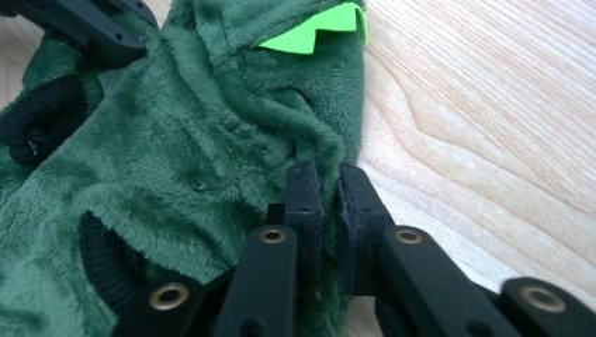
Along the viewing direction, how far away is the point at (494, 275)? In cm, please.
Its depth is about 10.0 cm.
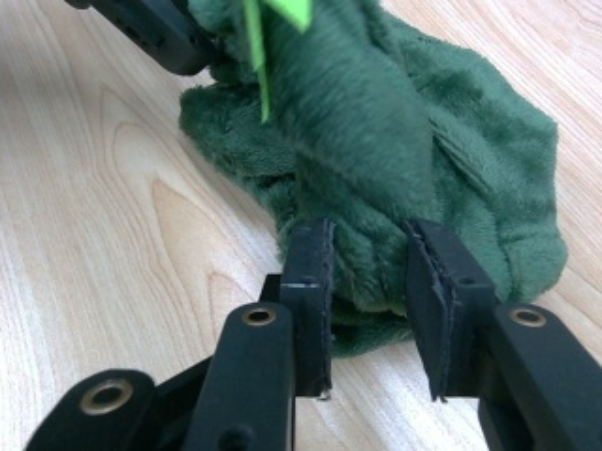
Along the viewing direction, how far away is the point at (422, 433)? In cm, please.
Its depth is about 14.1 cm.
